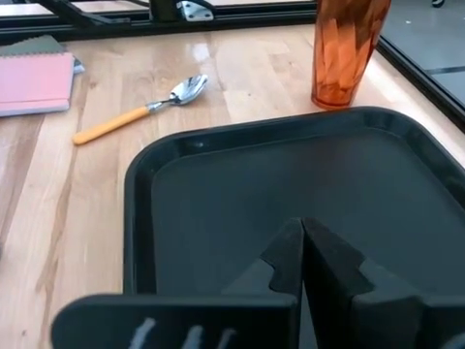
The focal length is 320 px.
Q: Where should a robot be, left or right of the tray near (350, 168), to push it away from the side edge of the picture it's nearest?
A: right
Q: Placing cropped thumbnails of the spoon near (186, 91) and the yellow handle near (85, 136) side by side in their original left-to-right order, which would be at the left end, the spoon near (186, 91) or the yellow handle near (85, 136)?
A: the yellow handle
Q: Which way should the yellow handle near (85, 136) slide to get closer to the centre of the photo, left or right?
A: right
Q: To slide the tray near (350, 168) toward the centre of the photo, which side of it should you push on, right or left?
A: right
